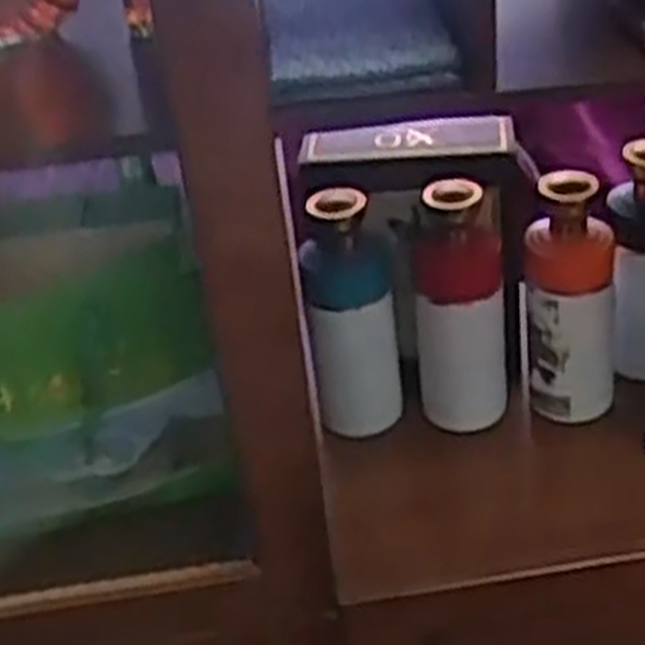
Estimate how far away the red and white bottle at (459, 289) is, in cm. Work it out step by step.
Edge pixels: (456, 176), (466, 434)
Real size ≈ 22.5 cm
Size in the image = √((466 - 456)² + (434 - 176)²) = 258 px
Focal length ≈ 1170 px
Distance = focal length · real size / size in the image = 1170 · 22.5 / 258 = 102.0 cm
